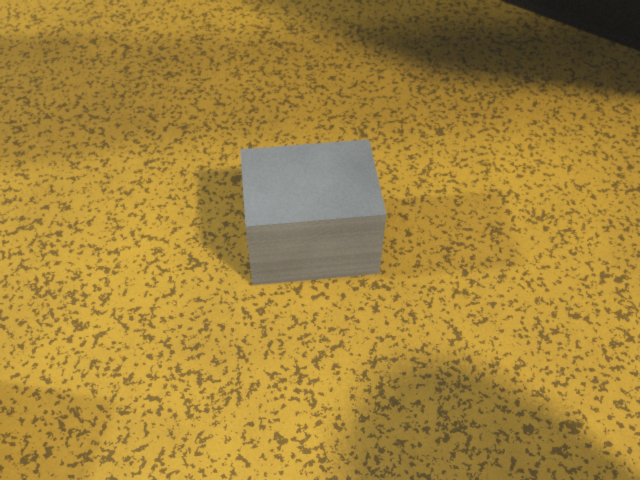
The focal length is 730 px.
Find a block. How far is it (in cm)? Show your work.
Position in the image: (312, 211)
Edges: (245, 217), (384, 206)
Size in pixels = √((384 − 245)² + (217 − 206)²) = 139 px
Real size ≈ 4.5 cm
Distance = focal length × real size ÷ size in pixels = 730 × 4.5 ÷ 139 = 23.6 cm
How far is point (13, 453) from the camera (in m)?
0.215
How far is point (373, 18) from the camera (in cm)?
35.4
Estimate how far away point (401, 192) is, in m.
0.282
